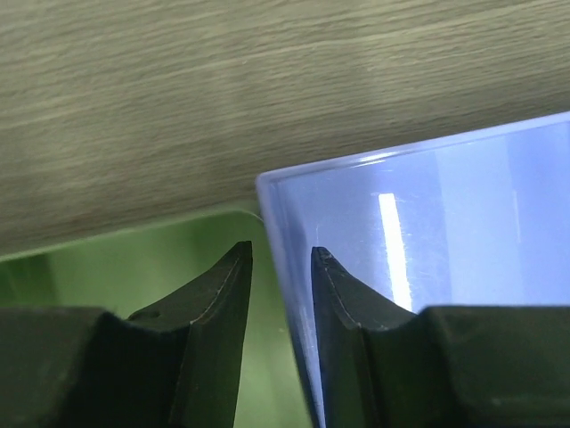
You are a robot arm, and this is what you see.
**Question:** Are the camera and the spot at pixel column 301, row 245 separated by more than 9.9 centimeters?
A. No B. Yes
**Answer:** B

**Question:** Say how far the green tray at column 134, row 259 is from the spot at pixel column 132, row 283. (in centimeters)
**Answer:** 1.3 centimeters

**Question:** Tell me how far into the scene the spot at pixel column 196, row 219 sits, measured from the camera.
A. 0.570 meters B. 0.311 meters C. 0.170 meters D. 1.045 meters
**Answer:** C

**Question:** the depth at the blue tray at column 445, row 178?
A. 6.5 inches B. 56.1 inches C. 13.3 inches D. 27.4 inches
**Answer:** A

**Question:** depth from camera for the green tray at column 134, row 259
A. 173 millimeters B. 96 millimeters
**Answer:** A

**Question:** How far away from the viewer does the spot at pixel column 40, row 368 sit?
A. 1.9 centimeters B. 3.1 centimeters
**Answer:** B

